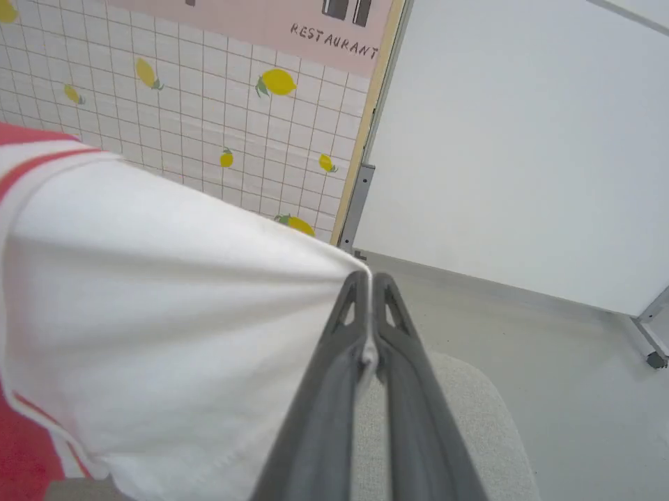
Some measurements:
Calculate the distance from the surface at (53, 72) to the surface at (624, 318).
Estimated: 195.5 centimetres.
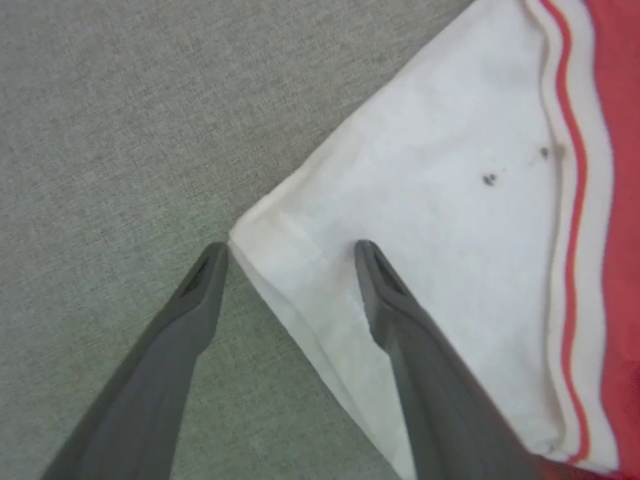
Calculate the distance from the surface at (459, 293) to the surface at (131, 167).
Estimated: 12.2 centimetres.
